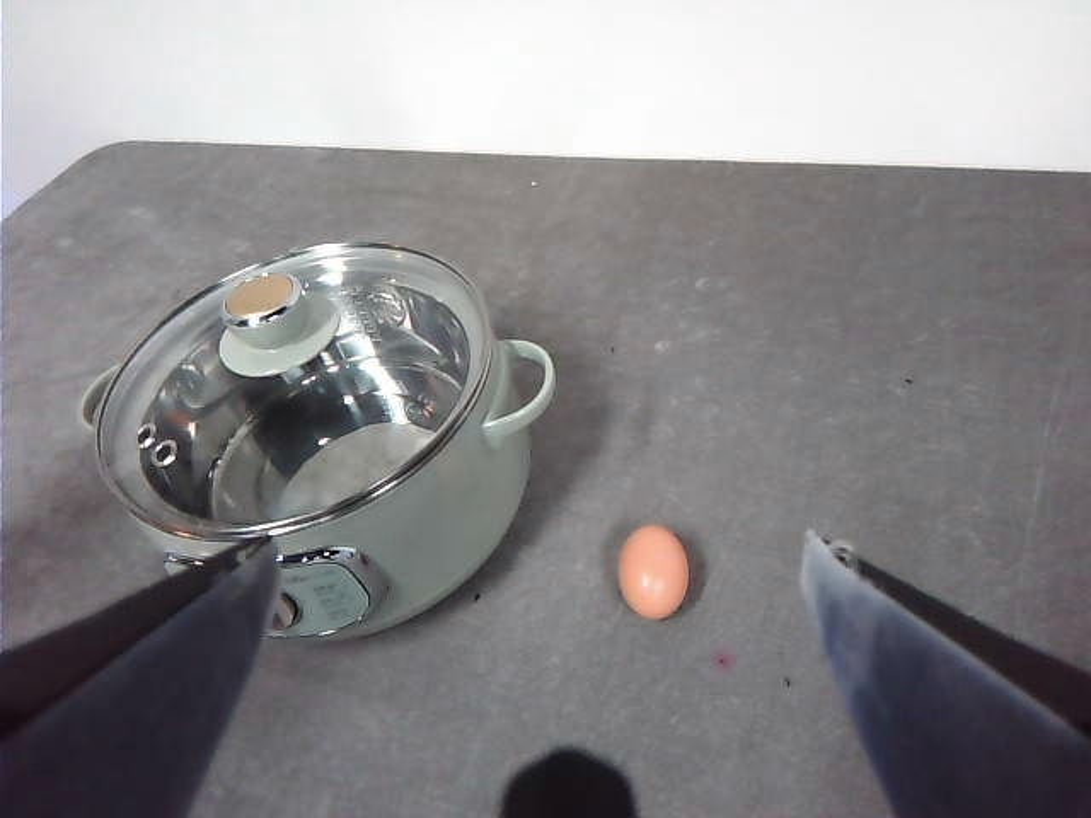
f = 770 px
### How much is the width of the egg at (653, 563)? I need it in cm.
4.1 centimetres

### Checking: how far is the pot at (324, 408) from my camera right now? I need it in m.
0.546 metres

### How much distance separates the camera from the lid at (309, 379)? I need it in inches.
20.8 inches

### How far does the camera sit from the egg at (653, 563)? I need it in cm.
45.1 centimetres

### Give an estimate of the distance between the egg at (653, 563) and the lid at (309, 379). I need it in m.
0.264 metres

